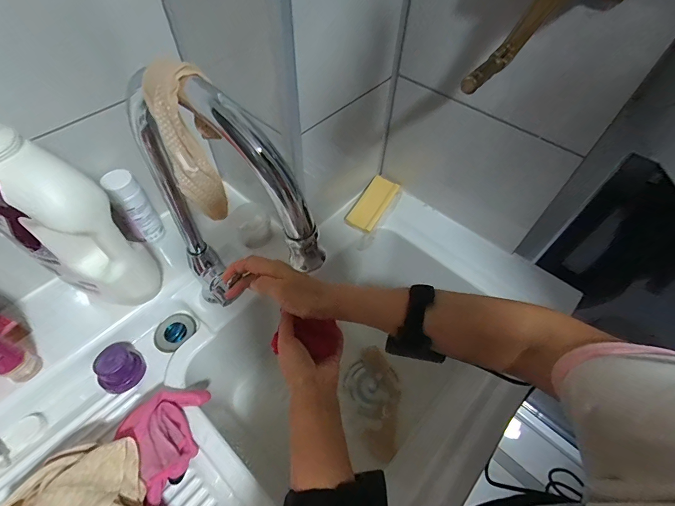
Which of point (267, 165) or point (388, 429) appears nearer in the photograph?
point (267, 165)

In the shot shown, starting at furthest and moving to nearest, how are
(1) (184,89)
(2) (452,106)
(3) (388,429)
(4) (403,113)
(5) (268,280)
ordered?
(3) (388,429) → (4) (403,113) → (2) (452,106) → (5) (268,280) → (1) (184,89)

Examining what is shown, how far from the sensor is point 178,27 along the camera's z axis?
1.532ft

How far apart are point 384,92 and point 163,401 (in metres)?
0.558

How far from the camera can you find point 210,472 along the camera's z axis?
0.444 meters

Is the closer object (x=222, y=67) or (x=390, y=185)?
(x=222, y=67)

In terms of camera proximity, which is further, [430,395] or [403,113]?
[430,395]

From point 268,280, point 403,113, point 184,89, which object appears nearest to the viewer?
point 184,89

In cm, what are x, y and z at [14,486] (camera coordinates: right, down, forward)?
(-40.5, 29.2, 43.4)

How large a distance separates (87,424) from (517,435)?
1172mm

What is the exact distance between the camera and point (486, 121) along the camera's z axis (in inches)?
19.68

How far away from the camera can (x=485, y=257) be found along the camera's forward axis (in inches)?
24.13

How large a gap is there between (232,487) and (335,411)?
195 millimetres

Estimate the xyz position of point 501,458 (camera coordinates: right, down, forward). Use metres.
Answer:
(0.544, 0.681, 1.149)

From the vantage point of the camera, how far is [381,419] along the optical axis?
65.6 cm

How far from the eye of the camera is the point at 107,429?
468 mm

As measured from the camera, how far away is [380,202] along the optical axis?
0.678 m

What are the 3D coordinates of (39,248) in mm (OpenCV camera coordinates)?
(-359, -5, 417)

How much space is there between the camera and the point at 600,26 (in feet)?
1.313

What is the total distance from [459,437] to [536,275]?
30.0 cm

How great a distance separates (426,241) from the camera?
25.30 inches

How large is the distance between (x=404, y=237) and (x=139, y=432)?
49.6cm

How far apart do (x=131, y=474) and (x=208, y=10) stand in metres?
0.568
